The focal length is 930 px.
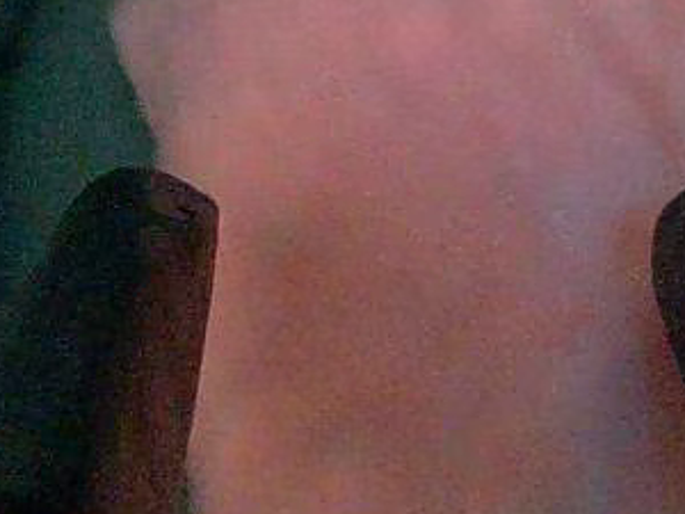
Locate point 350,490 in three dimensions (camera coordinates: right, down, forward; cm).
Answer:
(0.1, 2.9, 11.8)

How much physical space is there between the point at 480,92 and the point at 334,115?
0.086 feet

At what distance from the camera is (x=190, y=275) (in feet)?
0.31

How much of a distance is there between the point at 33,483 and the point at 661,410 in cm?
6.8

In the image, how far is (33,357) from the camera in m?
0.07

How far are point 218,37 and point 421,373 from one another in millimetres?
92

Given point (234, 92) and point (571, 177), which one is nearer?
point (571, 177)

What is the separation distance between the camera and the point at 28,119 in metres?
0.27

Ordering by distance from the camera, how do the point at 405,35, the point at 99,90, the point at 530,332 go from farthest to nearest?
the point at 99,90, the point at 405,35, the point at 530,332

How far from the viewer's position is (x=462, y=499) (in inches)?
4.28

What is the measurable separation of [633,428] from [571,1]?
6.6 cm

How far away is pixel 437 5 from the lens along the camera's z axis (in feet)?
0.48

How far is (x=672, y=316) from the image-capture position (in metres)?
0.10

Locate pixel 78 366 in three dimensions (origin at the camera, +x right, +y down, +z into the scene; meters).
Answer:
(-0.019, 0.008, 0.067)

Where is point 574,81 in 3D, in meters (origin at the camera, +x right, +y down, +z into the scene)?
(0.033, -0.025, 0.127)

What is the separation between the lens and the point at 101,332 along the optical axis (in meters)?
0.07

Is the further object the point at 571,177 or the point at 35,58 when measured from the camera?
the point at 35,58

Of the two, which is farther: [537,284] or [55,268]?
[537,284]

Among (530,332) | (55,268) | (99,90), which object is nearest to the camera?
(55,268)

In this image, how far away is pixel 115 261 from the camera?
0.08m

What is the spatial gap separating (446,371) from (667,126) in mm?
43

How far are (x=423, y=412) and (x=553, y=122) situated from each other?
4.4 centimetres

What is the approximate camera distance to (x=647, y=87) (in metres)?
0.12
